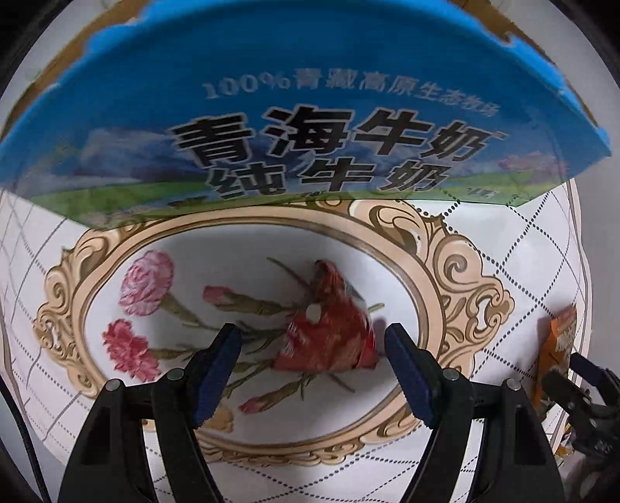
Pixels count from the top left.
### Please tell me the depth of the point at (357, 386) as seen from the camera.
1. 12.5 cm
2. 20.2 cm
1

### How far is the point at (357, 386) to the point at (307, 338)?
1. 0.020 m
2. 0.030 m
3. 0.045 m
3

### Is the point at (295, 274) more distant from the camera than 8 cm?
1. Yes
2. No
1

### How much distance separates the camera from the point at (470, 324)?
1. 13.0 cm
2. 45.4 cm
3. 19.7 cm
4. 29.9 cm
1

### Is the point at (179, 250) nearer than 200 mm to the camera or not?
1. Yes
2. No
1

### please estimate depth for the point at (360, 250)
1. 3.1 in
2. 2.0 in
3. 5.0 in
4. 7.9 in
3

